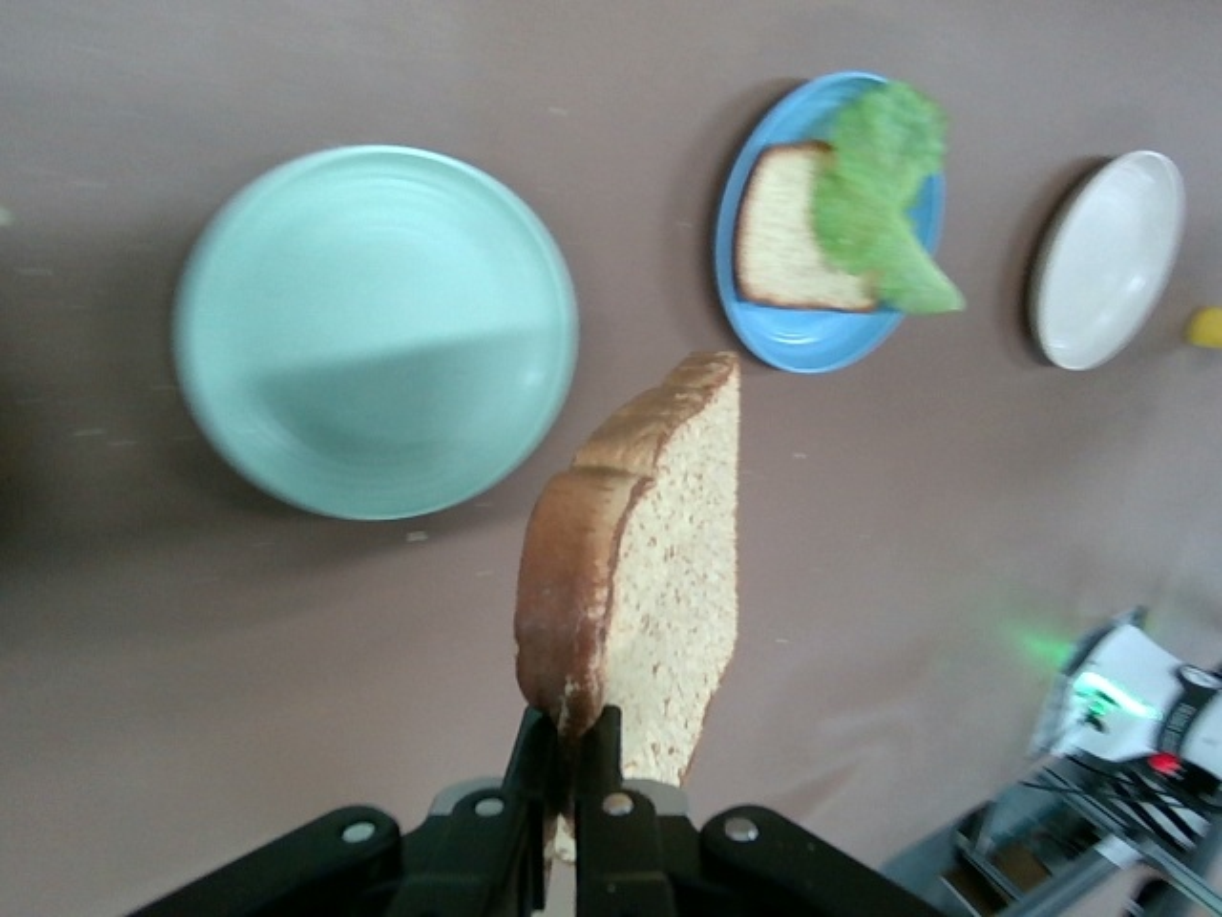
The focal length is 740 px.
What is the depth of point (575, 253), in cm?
44.6
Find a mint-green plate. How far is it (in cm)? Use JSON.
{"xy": [375, 319], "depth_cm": 39.6}
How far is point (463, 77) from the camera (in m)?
0.38
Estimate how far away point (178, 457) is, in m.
0.38
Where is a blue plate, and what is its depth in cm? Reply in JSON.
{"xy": [791, 339], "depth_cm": 54.1}
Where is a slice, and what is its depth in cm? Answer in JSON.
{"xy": [783, 268], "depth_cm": 49.9}
